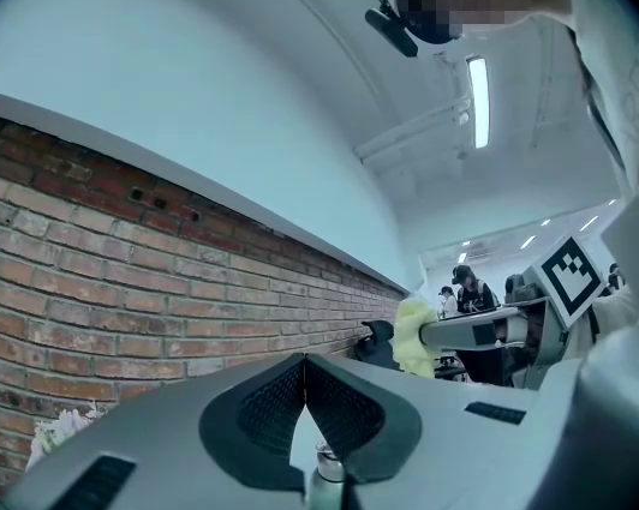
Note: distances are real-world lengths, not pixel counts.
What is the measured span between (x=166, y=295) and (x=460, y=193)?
167.98 inches

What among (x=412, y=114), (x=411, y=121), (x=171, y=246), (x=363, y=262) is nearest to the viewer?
(x=171, y=246)

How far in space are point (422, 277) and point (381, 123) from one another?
2.627m

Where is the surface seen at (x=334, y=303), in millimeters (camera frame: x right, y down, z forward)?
(94, 297, 1098)

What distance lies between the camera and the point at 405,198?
135.68 inches

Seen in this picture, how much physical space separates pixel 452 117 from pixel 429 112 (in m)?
0.287

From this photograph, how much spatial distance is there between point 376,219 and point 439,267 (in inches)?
159.75

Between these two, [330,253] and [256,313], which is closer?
[256,313]

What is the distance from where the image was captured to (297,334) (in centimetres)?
77.0

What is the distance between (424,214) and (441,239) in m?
0.593

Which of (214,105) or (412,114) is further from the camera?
(412,114)

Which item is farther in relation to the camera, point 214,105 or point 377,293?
point 377,293

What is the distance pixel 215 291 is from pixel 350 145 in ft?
6.793

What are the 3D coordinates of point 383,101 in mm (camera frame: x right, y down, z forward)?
(746, -1767, 1695)

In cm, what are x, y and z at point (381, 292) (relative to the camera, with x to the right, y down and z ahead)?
(70.3, 41.8, 198.4)

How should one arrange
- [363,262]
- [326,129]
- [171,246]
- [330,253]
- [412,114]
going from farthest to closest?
[412,114]
[326,129]
[363,262]
[330,253]
[171,246]

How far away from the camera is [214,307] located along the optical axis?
0.507 metres

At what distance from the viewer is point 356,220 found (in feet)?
4.484

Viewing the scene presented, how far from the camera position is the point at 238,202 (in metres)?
0.566

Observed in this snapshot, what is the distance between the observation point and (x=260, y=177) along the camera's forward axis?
2.052 ft

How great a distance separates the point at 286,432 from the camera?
6.7 centimetres

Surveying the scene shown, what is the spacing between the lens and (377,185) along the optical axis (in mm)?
2600

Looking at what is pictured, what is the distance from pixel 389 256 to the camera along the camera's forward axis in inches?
81.11
